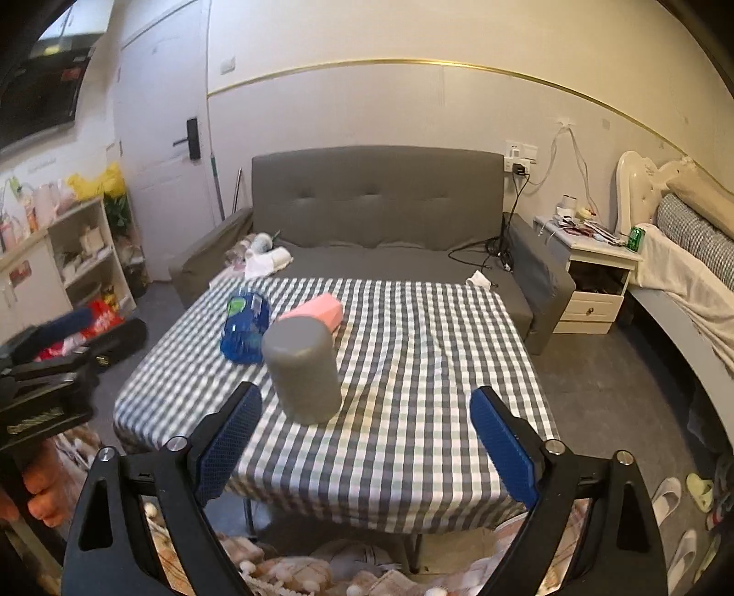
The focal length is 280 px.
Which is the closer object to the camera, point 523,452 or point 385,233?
point 523,452

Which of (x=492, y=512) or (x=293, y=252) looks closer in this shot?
(x=492, y=512)

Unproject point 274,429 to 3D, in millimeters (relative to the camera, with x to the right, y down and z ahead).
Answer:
(-100, 130, 273)

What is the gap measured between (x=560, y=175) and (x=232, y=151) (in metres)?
1.656

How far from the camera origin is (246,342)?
1.098ft

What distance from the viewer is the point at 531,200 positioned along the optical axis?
1141 mm

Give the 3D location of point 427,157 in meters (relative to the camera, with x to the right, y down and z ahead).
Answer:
(0.250, -0.627, 1.049)

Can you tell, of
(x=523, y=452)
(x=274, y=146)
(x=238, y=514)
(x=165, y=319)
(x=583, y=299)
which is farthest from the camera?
(x=165, y=319)

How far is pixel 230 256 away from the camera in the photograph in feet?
3.653

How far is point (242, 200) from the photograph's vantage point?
4.367ft

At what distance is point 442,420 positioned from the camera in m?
0.279

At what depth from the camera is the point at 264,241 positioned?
45.21 inches

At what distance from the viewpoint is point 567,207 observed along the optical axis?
102.5 centimetres

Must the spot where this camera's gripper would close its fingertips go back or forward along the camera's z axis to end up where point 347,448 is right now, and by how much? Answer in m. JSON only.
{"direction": "forward", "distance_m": 0.126}

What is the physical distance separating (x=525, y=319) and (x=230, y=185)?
1.500 metres

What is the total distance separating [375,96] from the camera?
99.4 cm

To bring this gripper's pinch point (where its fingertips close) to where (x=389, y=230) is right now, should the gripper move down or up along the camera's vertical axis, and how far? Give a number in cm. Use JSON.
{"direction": "up", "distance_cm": 36.7}

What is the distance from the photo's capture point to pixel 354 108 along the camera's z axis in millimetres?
1035

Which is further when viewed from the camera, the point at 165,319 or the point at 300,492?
the point at 165,319

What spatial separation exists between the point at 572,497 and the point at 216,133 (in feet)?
5.518

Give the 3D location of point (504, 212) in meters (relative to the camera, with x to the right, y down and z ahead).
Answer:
(0.612, -0.428, 1.116)

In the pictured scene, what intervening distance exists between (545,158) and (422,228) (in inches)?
28.80

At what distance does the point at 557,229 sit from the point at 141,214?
246.6cm

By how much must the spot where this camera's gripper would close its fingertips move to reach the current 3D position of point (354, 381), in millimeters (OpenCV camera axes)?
(-17, 51, 204)

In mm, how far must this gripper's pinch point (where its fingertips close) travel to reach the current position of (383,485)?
154

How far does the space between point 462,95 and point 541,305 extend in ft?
3.102

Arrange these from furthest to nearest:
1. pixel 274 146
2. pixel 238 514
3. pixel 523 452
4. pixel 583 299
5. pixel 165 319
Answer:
pixel 165 319 → pixel 274 146 → pixel 583 299 → pixel 238 514 → pixel 523 452
